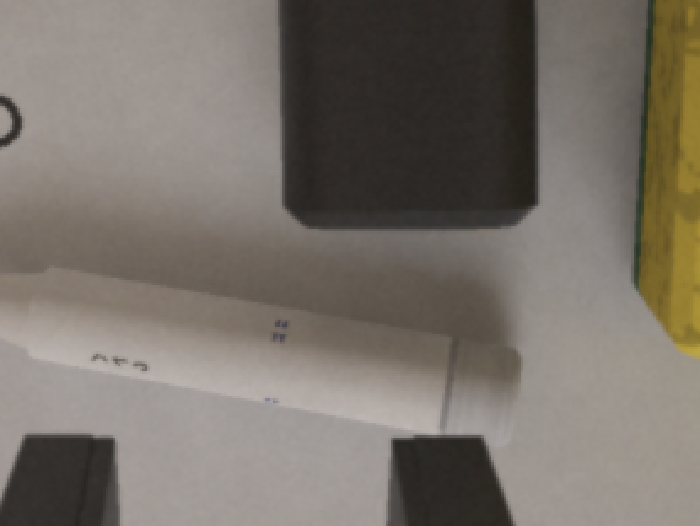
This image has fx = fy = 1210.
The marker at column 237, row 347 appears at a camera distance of 0.165 m.
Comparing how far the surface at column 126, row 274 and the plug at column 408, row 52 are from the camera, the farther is the surface at column 126, row 274.
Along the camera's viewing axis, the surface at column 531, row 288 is 0.173 m out.
